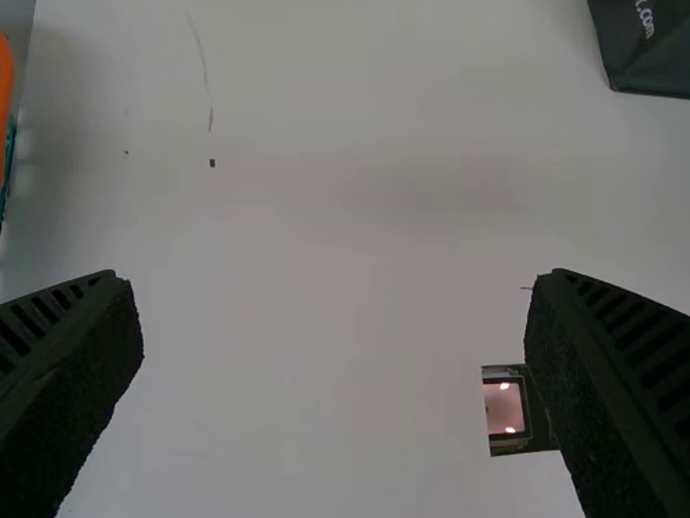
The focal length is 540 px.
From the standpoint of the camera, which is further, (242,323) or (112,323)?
(242,323)

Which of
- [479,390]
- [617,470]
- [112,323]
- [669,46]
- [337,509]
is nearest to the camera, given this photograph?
[617,470]

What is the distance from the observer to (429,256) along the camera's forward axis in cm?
40.0

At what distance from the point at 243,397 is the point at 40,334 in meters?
0.26

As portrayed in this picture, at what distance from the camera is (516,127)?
0.45m

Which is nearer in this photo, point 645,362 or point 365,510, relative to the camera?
point 645,362

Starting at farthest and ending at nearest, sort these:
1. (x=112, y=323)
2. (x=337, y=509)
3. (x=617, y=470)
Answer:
1. (x=337, y=509)
2. (x=112, y=323)
3. (x=617, y=470)

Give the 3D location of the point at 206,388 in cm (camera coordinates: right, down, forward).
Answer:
(-8.6, 8.1, 34.4)

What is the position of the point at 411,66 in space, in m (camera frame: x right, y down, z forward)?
(0.057, -0.163, 0.449)

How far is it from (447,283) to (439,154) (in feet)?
0.35

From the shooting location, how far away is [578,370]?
8.7 centimetres

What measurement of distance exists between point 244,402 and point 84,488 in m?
0.10

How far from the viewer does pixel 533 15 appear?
0.49 m

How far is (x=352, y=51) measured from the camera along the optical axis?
1.449ft

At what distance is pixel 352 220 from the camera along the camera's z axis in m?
0.40

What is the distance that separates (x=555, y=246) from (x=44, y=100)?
1.293 ft

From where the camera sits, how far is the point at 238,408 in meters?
0.34

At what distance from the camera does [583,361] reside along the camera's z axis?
0.281 feet

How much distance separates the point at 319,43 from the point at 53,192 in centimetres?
23.0

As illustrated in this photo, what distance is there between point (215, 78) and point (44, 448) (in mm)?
370

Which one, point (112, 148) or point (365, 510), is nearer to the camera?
point (365, 510)

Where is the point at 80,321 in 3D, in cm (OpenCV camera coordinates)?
(-4.7, 1.1, 9.9)

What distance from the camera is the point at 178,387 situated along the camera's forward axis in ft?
1.12
